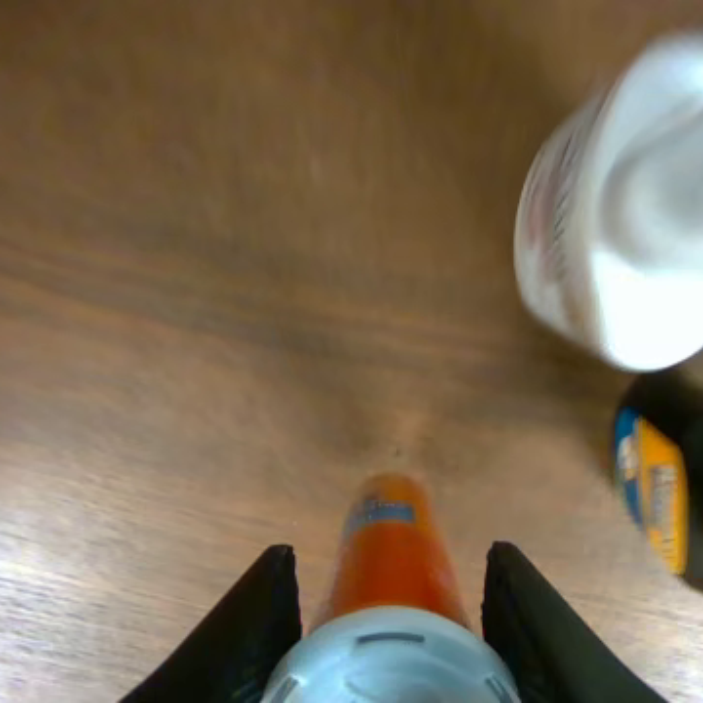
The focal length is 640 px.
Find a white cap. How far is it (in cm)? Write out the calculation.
Pixel: (389, 655)
Edge pixels: (289, 654), (495, 654)
Apparent span = 495 - 289 = 206 px
Actual span ~ 2.4 cm
Depth = focal length * actual span / apparent span = 640 * 2.4 / 206 = 7.5 cm
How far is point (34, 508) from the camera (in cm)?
23.9
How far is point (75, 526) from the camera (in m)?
0.239
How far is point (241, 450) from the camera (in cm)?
23.0
